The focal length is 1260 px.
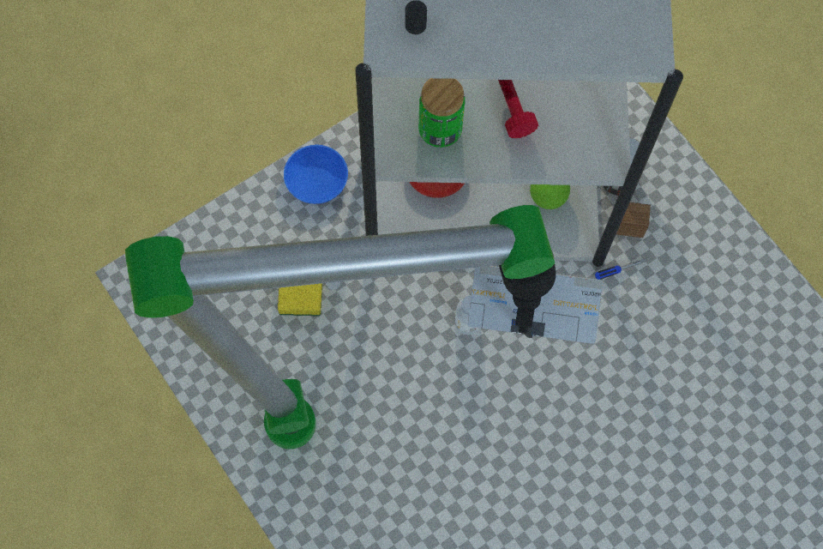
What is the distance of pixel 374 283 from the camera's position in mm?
2185

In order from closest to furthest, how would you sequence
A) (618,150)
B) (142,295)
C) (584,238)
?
(142,295) → (618,150) → (584,238)

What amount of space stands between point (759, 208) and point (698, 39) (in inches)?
19.12

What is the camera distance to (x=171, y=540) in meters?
2.805

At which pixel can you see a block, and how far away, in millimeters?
(635, 220), 2166 millimeters

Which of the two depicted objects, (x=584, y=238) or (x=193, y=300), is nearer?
(x=193, y=300)

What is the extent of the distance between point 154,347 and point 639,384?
0.823m

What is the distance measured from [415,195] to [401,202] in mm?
28

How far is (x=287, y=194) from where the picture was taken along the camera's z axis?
7.354 feet

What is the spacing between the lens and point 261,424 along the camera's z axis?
2.097m

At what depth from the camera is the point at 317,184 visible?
2244mm

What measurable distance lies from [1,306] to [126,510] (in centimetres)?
58.7

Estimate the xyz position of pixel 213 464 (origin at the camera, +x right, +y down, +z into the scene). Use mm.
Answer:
(-449, 432, 2865)

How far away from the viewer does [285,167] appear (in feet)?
7.308

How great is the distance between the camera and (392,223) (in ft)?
7.235

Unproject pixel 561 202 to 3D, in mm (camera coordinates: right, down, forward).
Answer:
(260, -124, 2179)

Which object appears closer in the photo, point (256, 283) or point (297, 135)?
point (256, 283)

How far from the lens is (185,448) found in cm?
287.7

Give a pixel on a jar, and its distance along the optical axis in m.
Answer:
[441,111], 1.798 m
